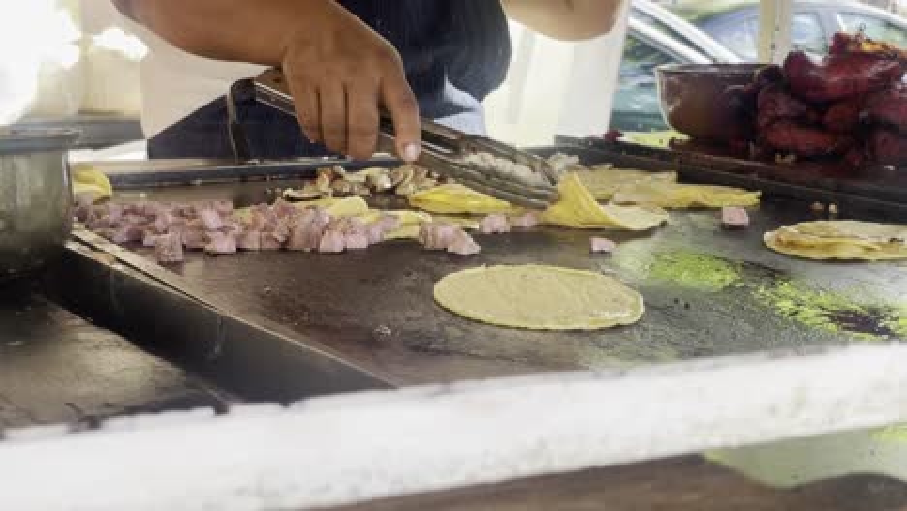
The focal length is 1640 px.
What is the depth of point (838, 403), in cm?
81.6
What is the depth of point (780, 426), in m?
0.81
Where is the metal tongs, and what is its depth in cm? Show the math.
Location: (452, 155)
Edges: (254, 82), (557, 194)
Size in pixels = √((557 − 254)² + (194 − 82)²) = 323 px
True size ≈ 25.6 cm
Distance from the camera = focal length × true size / size in pixels = 1640 × 25.6 / 323 = 130.0 cm
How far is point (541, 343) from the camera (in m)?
1.03
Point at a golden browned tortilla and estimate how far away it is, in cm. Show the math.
Location: (539, 299)
Edges: (435, 291), (644, 306)
Size in pixels = √((644 − 435)² + (306 − 291)²) = 210 px
True size ≈ 14.1 cm
Distance from the camera = focal length × true size / size in pixels = 1640 × 14.1 / 210 = 110.1 cm
